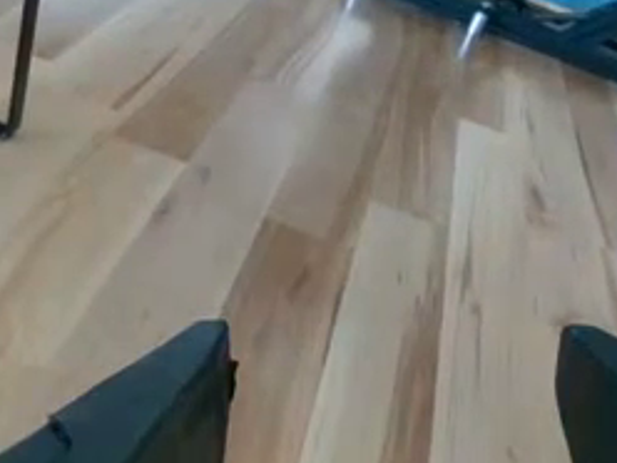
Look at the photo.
Query: Going by depth from the camera, is the spot at pixel (461, 307) the nearer one relative to the spot at pixel (503, 414)?
Result: nope
Query: ok so the spot at pixel (573, 314) and the spot at pixel (103, 237), which one is further away from the camera in this shot
Result: the spot at pixel (573, 314)
Query: Identify whichever of the spot at pixel (252, 280) and the spot at pixel (551, 302) lies farther from the camera.
Result: the spot at pixel (551, 302)
Query: If I'm looking through this camera, how far away is the spot at pixel (476, 285)?
Result: 373 millimeters
Query: distance from the spot at pixel (503, 414) to the spot at pixel (476, 285)?
Result: 79 millimeters
